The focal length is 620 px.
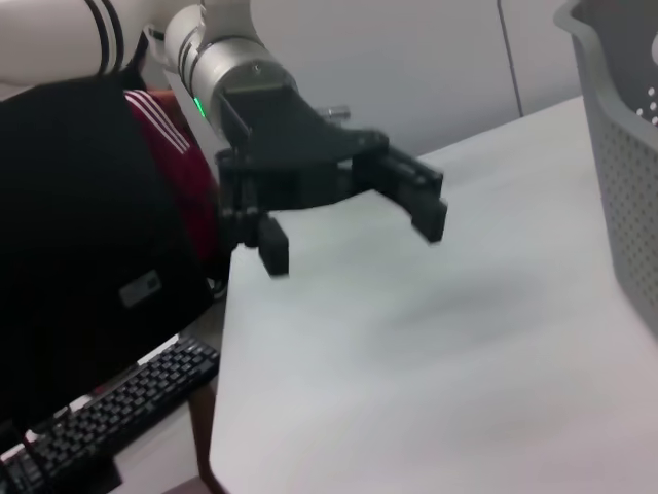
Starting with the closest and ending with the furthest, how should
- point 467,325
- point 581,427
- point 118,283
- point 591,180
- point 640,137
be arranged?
point 640,137
point 581,427
point 467,325
point 591,180
point 118,283

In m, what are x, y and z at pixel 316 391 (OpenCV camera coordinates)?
(-0.014, 0.103, 0.453)

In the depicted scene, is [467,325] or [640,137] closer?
[640,137]

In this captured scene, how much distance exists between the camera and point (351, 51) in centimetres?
71.4

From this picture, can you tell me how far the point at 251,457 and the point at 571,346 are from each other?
222 millimetres

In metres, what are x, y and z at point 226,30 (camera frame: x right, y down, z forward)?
(-0.077, -0.155, 0.442)

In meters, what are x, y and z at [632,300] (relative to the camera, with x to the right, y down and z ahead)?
(0.191, 0.032, 0.403)

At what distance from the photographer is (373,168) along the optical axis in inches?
15.49

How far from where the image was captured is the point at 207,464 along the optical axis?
743mm

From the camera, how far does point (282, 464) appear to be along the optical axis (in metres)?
0.404

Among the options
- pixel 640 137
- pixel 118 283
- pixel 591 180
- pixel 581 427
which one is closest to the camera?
pixel 640 137

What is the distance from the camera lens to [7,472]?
774mm

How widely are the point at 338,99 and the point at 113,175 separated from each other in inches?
10.66

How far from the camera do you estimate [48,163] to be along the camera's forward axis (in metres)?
0.638

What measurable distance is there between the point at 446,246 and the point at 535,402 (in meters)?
0.205

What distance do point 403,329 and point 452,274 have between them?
72 mm

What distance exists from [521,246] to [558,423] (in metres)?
0.190

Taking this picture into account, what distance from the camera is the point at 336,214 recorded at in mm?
690

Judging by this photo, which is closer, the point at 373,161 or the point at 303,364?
the point at 373,161

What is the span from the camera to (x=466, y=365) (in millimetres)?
421

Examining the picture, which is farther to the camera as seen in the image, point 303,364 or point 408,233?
point 408,233

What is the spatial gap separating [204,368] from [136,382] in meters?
0.105

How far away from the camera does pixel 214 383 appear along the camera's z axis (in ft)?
2.808
